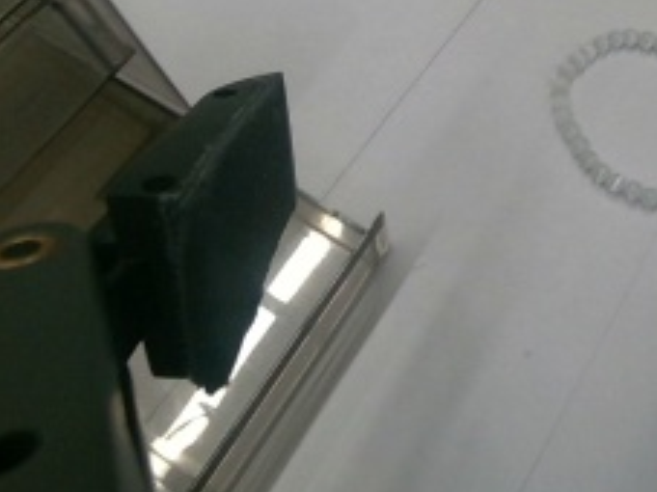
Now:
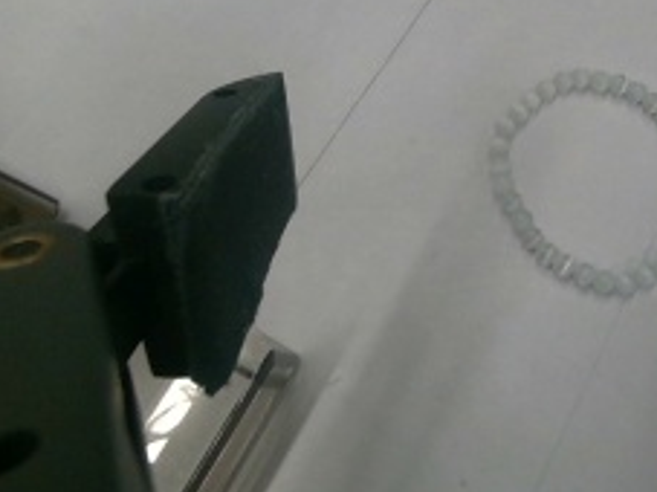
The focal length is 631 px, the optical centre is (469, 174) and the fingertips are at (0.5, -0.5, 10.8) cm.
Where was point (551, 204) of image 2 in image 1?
[604, 134]
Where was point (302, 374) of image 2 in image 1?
[392, 259]
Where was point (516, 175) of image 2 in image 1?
[575, 109]
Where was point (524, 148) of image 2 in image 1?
[582, 89]
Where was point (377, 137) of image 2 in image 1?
[457, 76]
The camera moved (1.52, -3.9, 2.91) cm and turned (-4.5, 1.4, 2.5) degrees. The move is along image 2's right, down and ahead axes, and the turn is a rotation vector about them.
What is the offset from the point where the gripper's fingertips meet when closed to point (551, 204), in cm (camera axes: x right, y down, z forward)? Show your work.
In image 1: (604, 134)
Lens distortion: small
Without the rotation = (604, 134) rotated by (4.5, -1.4, -2.5) degrees = (586, 79)
Shift in y = 79 − 204 = -125 px
Pixels from centre = 79 − 174 = -95 px
Depth = (focal length × move down − pixels from centre × move ahead) / shift = (631 × (-3.9) − (-95) × 2.91) / (-125) = (-2460.9 − (-276.45)) / (-125) = -2184.45 / (-125) = 17.5 cm
Right of the camera = (x − centre x) × depth / focal length = (551 − 469) × 17.5 / 631 = 2.3 cm
Down from the camera = (y − centre y) × depth / focal length = (204 − 174) × 17.5 / 631 = 0.8 cm
Offset = (right, down, depth) − fingertips = (2.3, 0.8, 17.5) − (0.5, -0.5, 10.8) = (1.8, 1.3, 6.7) cm
Would the fingertips close on that exact spot? no
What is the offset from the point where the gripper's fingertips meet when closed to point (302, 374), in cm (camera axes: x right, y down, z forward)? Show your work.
In image 1: (392, 259)
Lens distortion: small
Without the rotation = (392, 259) rotated by (4.5, -1.4, -2.5) degrees = (380, 213)
Shift in y = 213 − 374 = -161 px
Pixels from centre = 213 − 174 = 39 px
Depth = (focal length × move down − pixels from centre × move ahead) / shift = (631 × (-3.9) − 39 × 2.91) / (-161) = (-2460.9 − 113.49) / (-161) = -2574.39 / (-161) = 16.0 cm
Right of the camera = (x − centre x) × depth / focal length = (302 − 469) × 16.0 / 631 = -4.2 cm
Down from the camera = (y − centre y) × depth / focal length = (374 − 174) × 16.0 / 631 = 5.1 cm
Offset = (right, down, depth) − fingertips = (-4.2, 5.1, 16.0) − (0.5, -0.5, 10.8) = (-4.7, 5.6, 5.2) cm
Would the fingertips close on that exact spot? no
